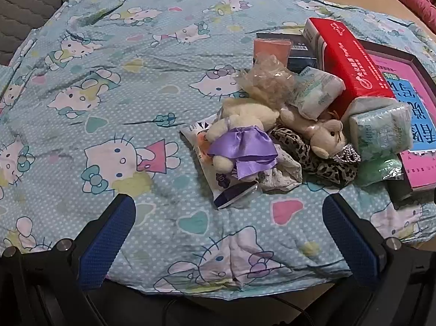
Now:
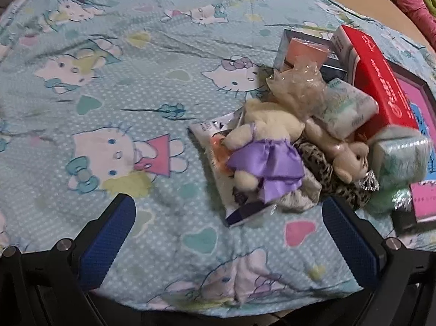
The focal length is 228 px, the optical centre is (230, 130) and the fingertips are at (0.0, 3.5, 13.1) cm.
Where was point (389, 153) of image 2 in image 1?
[362, 123]
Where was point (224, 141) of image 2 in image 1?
[206, 136]
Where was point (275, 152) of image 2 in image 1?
[245, 137]
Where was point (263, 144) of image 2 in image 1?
[235, 132]
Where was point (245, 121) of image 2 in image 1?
[222, 117]
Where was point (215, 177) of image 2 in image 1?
[202, 168]
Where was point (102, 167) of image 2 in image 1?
[110, 171]
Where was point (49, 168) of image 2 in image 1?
[67, 178]
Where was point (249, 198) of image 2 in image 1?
[231, 181]
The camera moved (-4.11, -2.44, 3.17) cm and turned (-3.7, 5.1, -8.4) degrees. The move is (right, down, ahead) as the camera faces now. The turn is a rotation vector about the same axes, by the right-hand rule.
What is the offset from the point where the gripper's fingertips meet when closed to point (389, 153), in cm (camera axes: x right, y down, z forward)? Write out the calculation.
Same point in image 1: (362, 123)
Lens distortion: too large to triangulate
Estimated depth ≈ 18.7 cm
Right of the camera ≈ 15.9 cm
Down from the camera ≈ 2.3 cm
From the fingertips = (right, down, depth) − fingertips = (15.9, 2.3, 18.7) − (0.0, 3.5, 13.1) = (15.9, -1.2, 5.6) cm
Between the fingers? no
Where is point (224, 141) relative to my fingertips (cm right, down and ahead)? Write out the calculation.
Same point in image 1: (206, 136)
Lens distortion: small
Corrected for the turn = (206, 136) rotated by (3.7, -5.1, 8.4) degrees = (186, 116)
Disparity in x = 186 − 224 = -38 px
Pixels from centre = 186 − 230 = -44 px
Depth = (focal length × move right − pixels from centre × move ahead) / disparity = (228 × (-4.11) − (-44) × 3.17) / (-38) = (-937.08 − (-139.48)) / (-38) = -797.6 / (-38) = 21.0 cm
Right of the camera = (x − centre x) × depth / focal length = (224 − 230) × 21.0 / 228 = -0.6 cm
Down from the camera = (y − centre y) × depth / focal length = (141 − 130) × 21.0 / 228 = 1.0 cm
From the fingertips = (right, down, depth) − fingertips = (-0.6, 1.0, 21.0) − (0.0, 3.5, 13.1) = (-0.6, -2.5, 7.9) cm
Between the fingers? no
